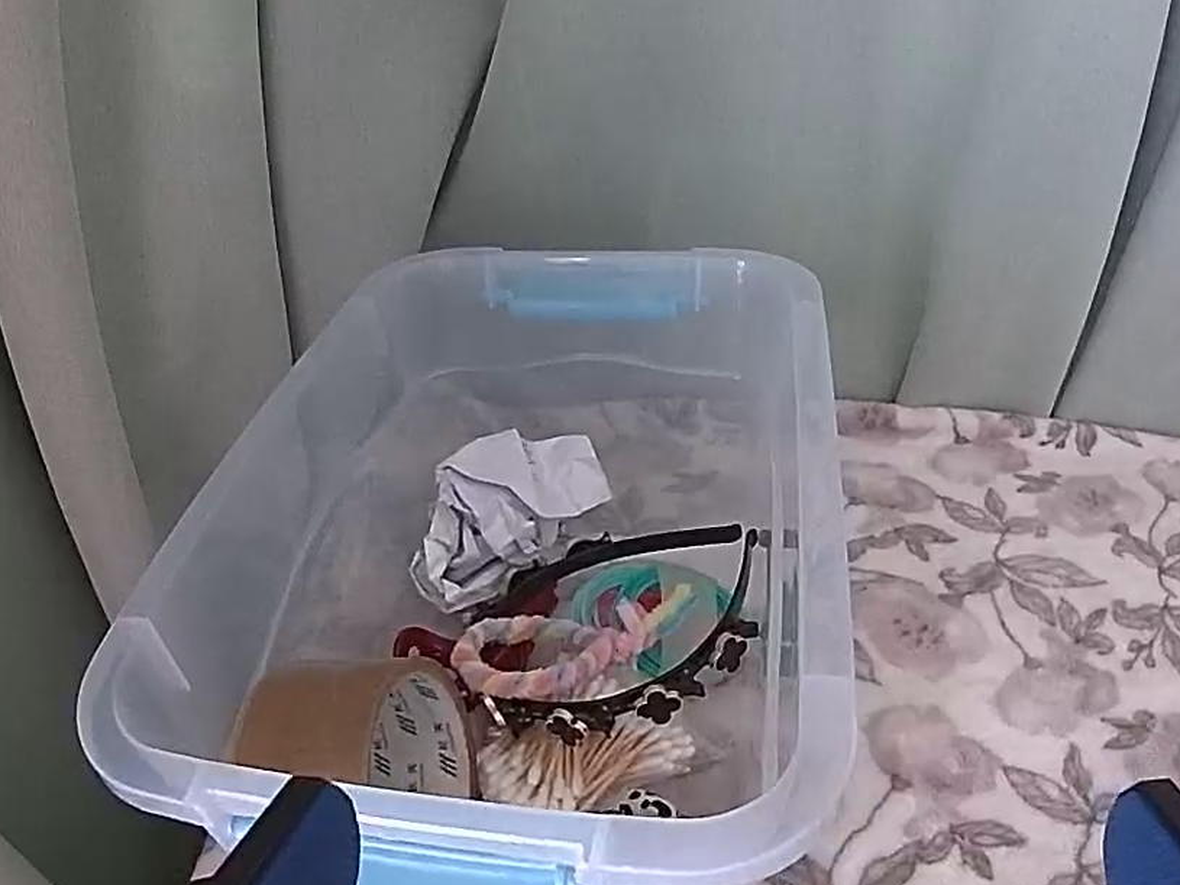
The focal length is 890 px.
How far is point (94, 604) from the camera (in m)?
0.393
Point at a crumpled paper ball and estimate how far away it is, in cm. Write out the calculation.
Pixel: (507, 514)
Edges: (463, 447), (534, 563)
Apparent size = √((534 - 463)² + (563 - 447)²) = 136 px
Physical size ≈ 6.4 cm
Distance = focal length · physical size / apparent size = 890 · 6.4 / 136 = 41.9 cm
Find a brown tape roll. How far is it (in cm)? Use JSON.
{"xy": [362, 732], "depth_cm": 25.3}
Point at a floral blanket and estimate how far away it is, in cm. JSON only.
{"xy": [1021, 695], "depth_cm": 40.9}
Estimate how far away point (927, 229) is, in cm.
48.6
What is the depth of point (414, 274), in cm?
38.8
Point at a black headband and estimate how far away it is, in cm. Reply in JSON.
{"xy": [652, 543], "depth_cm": 42.5}
